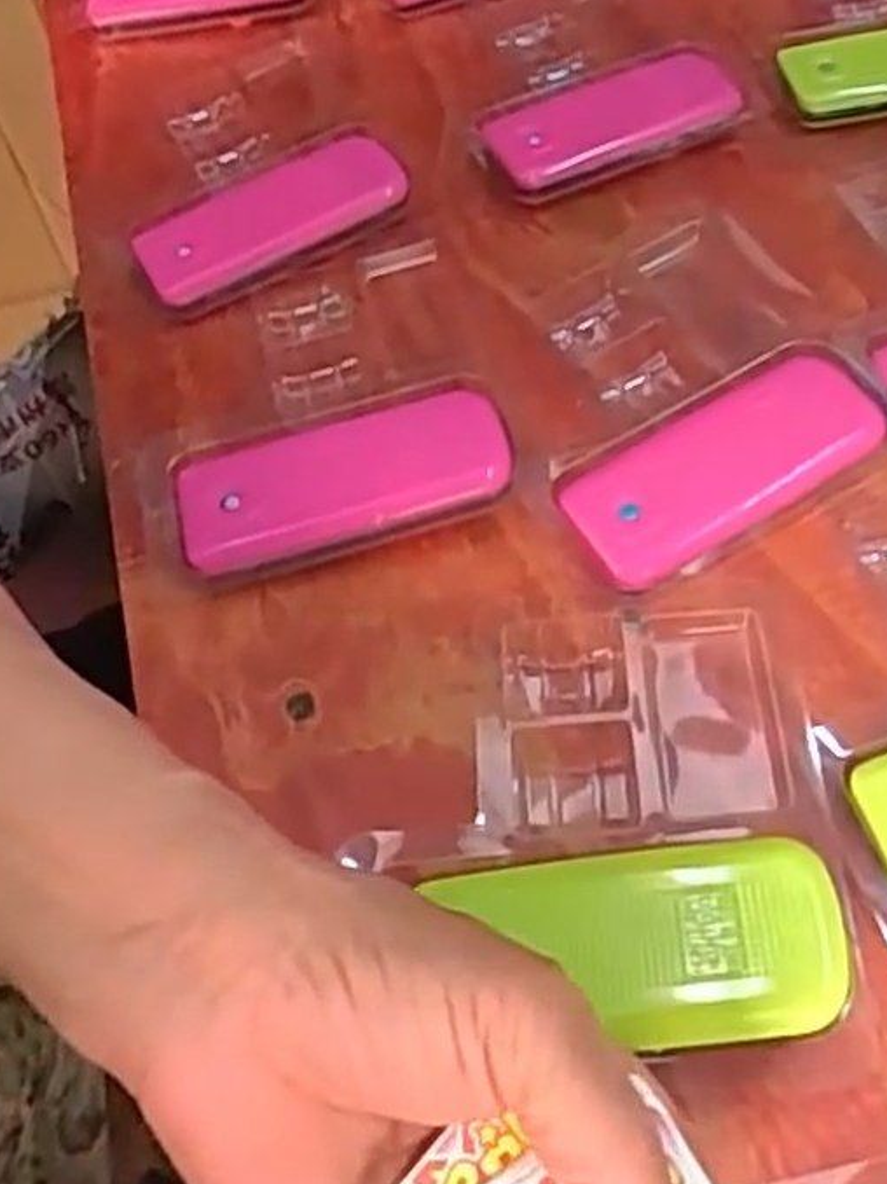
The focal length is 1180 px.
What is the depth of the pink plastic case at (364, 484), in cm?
37.7
